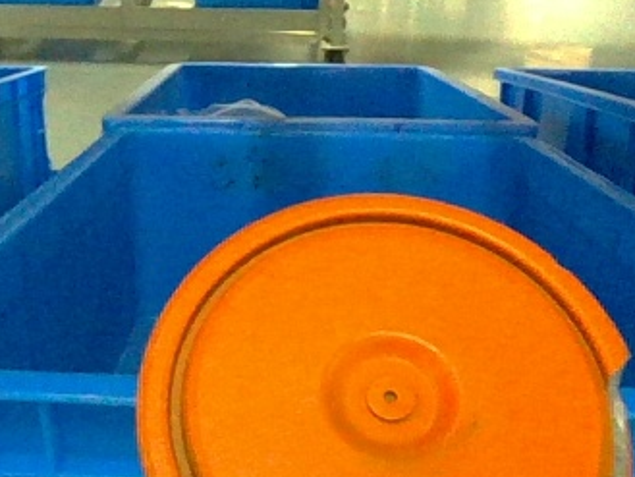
Query: Determine whether the orange cap seen at (386, 416) is positioned at a distance of less than 8cm from the camera.
Result: yes
Query: Give me the range from the camera to the crate seen at (302, 167). Roughly is fine.
Result: 61cm
Query: Looking at this photo, what's the depth of point (246, 163)? Roughly is fine.
Result: 61cm
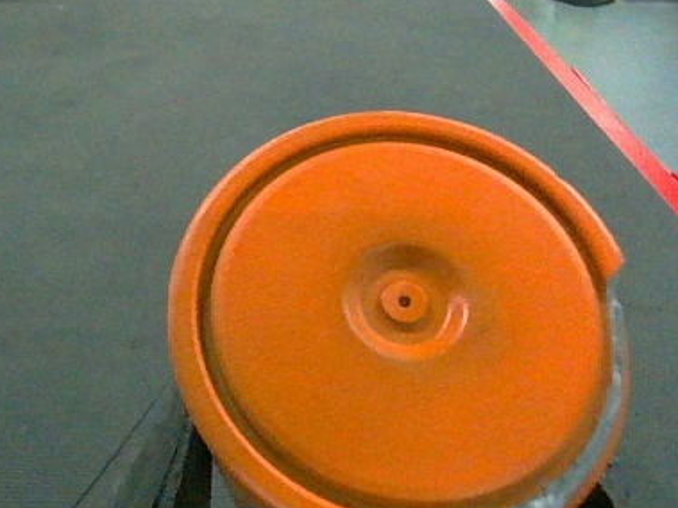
Query: Determine whether the round orange cap seen at (399, 342) is positioned at a distance of less than 20cm from the camera.
Result: yes
Query: Give me the range from the camera to point (566, 460). Roughly is fine.
Result: 7cm
Query: Looking at this photo, what's the depth of point (483, 61)? Roughly is fine.
Result: 90cm
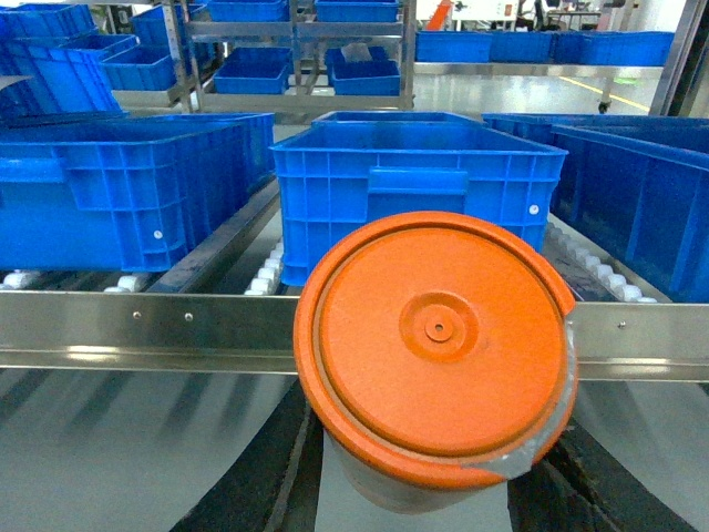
Query: Determine whether point (471, 354) is positioned at a distance of less than 4cm from the camera.
Result: no
Query: Give me the range from the camera to the round orange cap seen at (434, 343). Roughly is fine.
Result: 7cm
Query: Looking at this photo, what's the depth of point (425, 174)? Roughly is fine.
Result: 46cm
